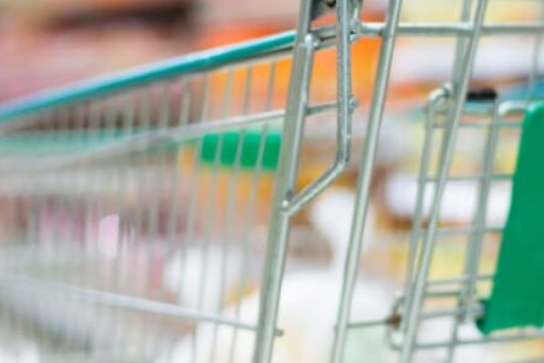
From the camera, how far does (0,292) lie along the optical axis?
156cm

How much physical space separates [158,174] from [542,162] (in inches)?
14.9

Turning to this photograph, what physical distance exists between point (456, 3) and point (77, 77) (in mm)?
2522

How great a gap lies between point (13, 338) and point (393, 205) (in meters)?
1.24

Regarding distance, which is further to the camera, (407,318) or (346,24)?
(407,318)

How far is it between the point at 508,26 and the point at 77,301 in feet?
2.14

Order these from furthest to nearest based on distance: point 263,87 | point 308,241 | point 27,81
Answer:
point 27,81 → point 263,87 → point 308,241

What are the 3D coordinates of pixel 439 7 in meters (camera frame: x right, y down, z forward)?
(0.39, -0.41, 2.78)

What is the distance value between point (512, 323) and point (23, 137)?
73 cm

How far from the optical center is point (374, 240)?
2.43 metres

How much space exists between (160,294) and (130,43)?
3.10 meters

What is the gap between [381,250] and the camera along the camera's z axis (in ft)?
7.84

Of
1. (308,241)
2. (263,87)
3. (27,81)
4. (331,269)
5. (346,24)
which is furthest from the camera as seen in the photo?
(27,81)

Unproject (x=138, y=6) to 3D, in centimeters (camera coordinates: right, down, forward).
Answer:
(-57, -74, 508)

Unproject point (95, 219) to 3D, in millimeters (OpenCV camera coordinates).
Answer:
(-196, 42, 1348)

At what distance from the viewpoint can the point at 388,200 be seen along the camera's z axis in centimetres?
267

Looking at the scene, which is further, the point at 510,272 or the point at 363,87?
the point at 363,87

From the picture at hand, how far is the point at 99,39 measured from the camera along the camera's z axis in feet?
16.1

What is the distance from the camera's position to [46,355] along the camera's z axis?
5.08ft

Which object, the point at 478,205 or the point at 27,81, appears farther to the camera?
the point at 27,81

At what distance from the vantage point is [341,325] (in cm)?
88

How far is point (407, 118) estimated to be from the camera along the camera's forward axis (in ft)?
3.95

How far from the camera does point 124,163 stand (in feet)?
4.22
